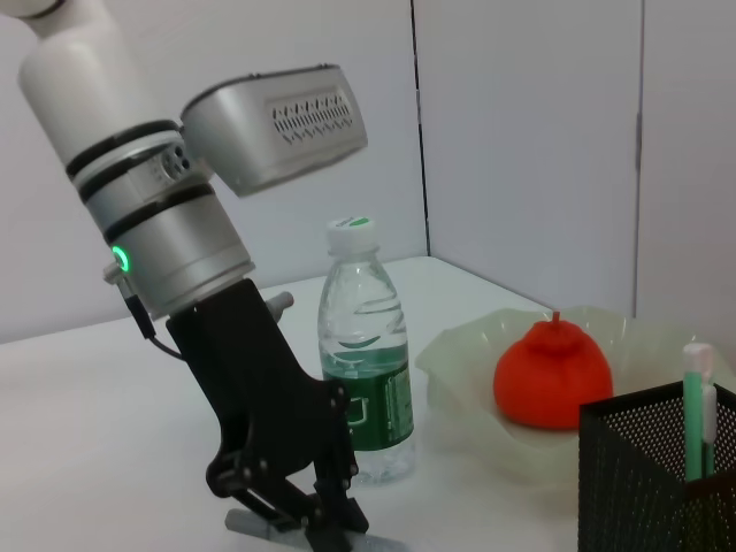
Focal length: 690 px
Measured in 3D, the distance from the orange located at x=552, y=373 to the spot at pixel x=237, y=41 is 21.8 in.
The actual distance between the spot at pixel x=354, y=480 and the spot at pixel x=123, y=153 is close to 10.6 in.
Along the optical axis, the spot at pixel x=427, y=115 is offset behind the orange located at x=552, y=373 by 16.5 in.
